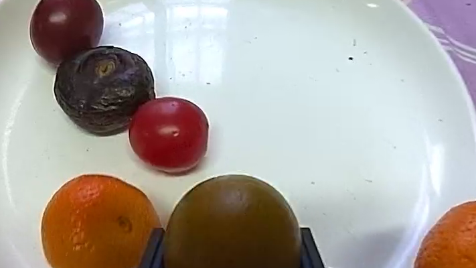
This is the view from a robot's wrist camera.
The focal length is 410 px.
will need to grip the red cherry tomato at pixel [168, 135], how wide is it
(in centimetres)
3.2 cm.
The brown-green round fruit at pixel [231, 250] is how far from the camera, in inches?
3.7 in.
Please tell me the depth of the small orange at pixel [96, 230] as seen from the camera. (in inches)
5.1 in.
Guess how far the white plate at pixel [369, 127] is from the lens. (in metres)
0.200 m.
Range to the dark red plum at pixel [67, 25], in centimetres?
18.0 cm.
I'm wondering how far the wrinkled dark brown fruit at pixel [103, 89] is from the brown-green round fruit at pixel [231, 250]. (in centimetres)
10.4 cm.
